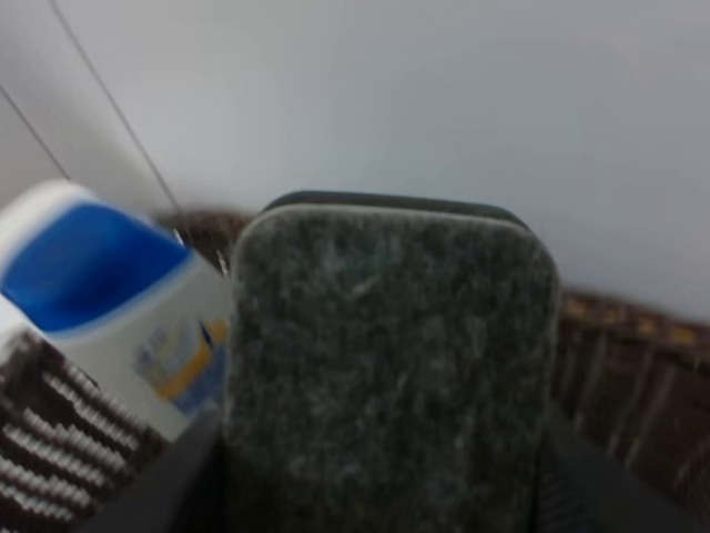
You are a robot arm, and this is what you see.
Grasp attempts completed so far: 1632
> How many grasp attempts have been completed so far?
1632 grasp attempts
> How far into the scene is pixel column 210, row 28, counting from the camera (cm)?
34.8 cm
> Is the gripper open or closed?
The gripper appears to be closed around a dark grey block.
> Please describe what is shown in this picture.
A dark grey, fuzzy-looking block fills the foreground, with a white container with a blue top and a brown woven surface behind it, against a plain pale background.
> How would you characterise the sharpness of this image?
Blurry and soft overall
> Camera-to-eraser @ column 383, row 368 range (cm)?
10.5 cm
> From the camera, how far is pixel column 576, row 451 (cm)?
9.9 cm
